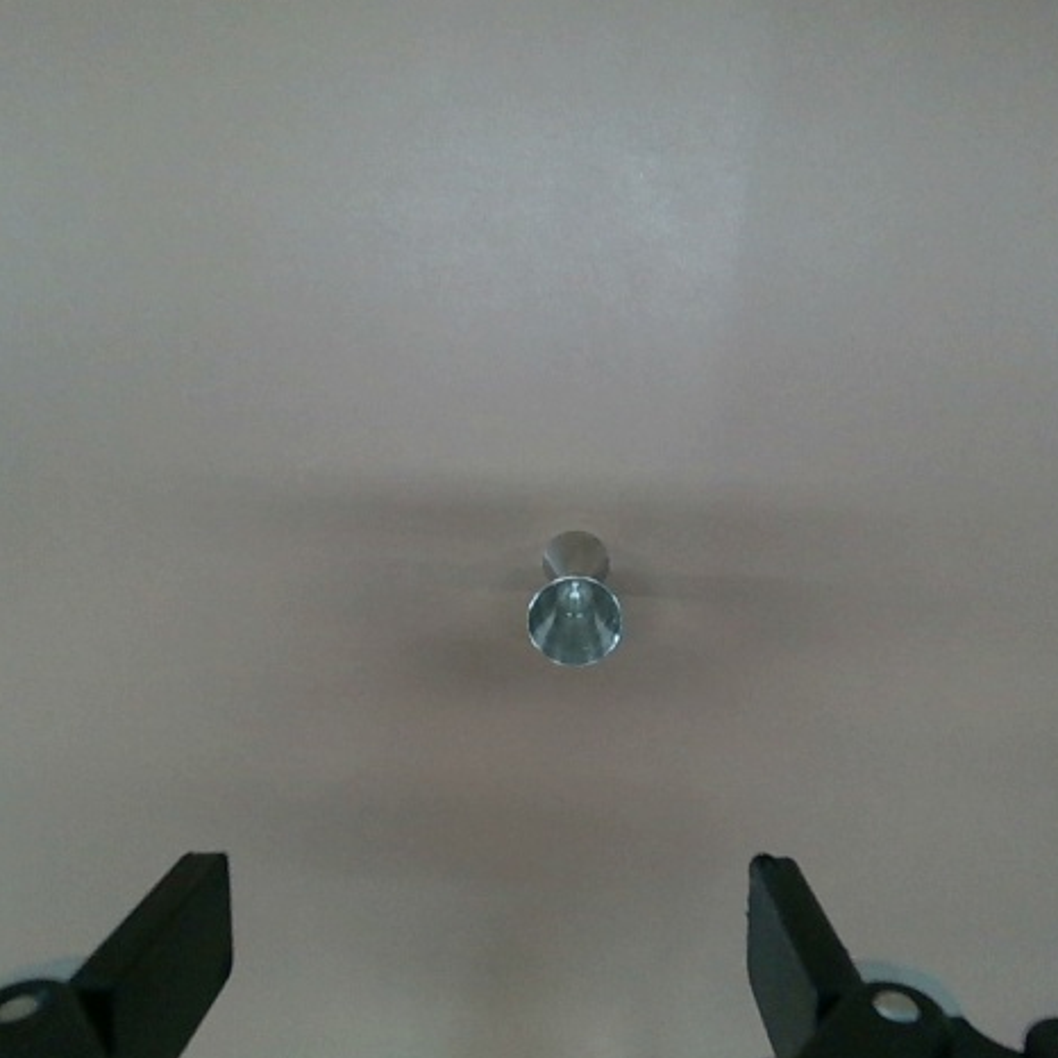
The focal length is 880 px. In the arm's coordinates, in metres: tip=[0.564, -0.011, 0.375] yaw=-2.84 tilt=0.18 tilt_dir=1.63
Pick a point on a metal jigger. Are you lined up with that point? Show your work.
Metal jigger: pixel (571, 600)
Where the gripper would land: (560, 476)
Offset right in the picture ≈ 0.008 m
Offset up in the picture ≈ -0.041 m
Picture right, in the arm's axes = (cos(yaw), sin(yaw)) = (cos(-2.84), sin(-2.84)) = (-0.955, -0.297)
Picture up, in the arm's axes = (-sin(yaw), cos(yaw)) = (0.297, -0.955)
Move = offset right · picture right + offset up · picture up = 0.008 · (-0.955, -0.297) + (-0.041) · (0.297, -0.955) = (-0.020, 0.037) m
Goal = tip + move = (0.564, -0.011) + (-0.020, 0.037) = (0.544, 0.026) m
Distance to move = √((-0.020)² + 0.037²) = 0.042 m
Lined up (within 0.02 m)? 0.042 ≥ 0.02, so no
